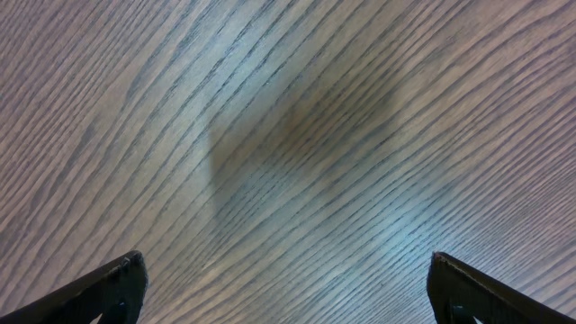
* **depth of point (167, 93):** 18.2 centimetres.
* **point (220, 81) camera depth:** 18.0 centimetres.
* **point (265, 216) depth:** 20.1 centimetres.
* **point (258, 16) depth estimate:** 17.0 centimetres.
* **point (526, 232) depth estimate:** 20.0 centimetres.
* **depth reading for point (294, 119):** 18.4 centimetres.
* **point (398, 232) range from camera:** 20.2 centimetres.
